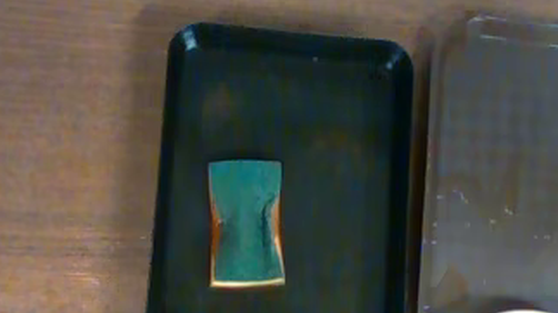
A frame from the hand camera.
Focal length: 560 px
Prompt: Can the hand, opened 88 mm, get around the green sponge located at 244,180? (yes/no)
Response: yes

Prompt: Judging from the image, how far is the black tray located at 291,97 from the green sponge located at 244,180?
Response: ~89 mm

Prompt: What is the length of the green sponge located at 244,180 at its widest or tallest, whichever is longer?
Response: Estimated 93 mm.

